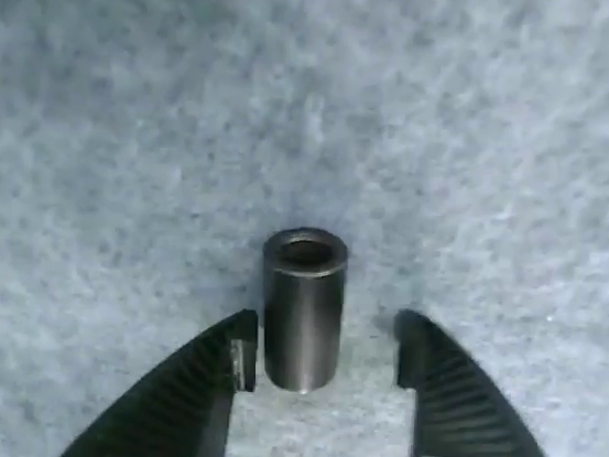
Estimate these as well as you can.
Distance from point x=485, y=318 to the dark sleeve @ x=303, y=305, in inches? 1.9 in
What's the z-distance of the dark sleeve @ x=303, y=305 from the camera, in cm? 10.5 cm
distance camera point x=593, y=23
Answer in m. 0.087 m
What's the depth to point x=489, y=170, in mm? 103 mm
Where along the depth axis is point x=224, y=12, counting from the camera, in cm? 9.2 cm
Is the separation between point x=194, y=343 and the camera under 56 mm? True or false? false
